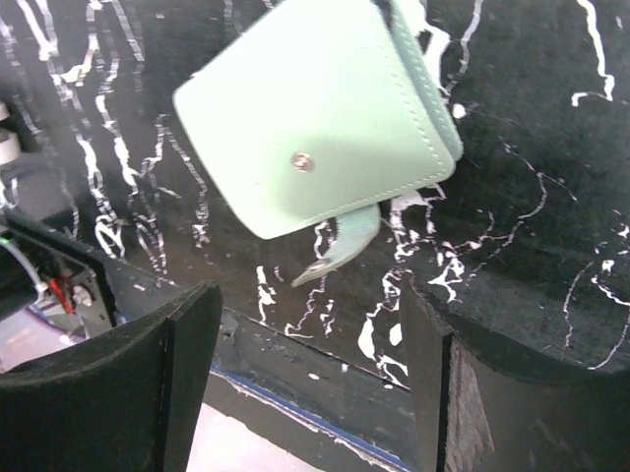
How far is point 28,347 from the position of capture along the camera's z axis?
1.740 ft

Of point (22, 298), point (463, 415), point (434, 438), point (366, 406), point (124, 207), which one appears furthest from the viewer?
point (22, 298)

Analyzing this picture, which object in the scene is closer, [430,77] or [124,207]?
[430,77]

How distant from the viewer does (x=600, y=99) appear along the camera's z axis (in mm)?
121

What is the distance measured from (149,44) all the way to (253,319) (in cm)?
15.8

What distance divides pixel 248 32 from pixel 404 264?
11.1 cm

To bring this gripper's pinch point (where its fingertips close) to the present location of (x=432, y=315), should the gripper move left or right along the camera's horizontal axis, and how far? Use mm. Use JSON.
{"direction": "right", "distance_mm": 31}

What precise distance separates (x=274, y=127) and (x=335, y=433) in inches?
7.97

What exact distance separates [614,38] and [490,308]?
0.340 feet

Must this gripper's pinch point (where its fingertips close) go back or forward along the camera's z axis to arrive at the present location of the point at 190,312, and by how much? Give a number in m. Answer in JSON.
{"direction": "back", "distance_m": 0.035}

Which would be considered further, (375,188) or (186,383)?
(375,188)

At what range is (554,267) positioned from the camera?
0.496 ft

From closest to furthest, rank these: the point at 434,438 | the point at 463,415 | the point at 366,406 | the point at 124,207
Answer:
the point at 463,415
the point at 434,438
the point at 366,406
the point at 124,207

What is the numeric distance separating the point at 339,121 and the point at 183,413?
10.5 cm

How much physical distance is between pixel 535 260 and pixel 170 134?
0.180 meters

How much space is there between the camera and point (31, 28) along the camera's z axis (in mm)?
237

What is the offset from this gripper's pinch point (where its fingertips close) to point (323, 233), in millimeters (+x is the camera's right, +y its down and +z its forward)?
(6, -20, 51)

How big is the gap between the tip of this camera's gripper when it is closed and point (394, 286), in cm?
5.9

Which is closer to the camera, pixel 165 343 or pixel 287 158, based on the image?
pixel 165 343

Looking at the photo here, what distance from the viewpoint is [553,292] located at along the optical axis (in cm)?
15.6

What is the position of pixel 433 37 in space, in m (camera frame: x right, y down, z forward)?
(0.038, -0.064, 0.137)

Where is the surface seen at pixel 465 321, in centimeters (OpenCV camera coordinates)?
(3.7, 2.1, 10.2)

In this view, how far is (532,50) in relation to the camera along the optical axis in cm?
12.4

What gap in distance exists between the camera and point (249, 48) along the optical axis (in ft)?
0.528

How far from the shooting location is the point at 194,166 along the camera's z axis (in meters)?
0.223

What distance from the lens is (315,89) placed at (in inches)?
5.98

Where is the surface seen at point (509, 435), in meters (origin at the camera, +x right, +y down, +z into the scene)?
(0.028, 0.029, 0.060)
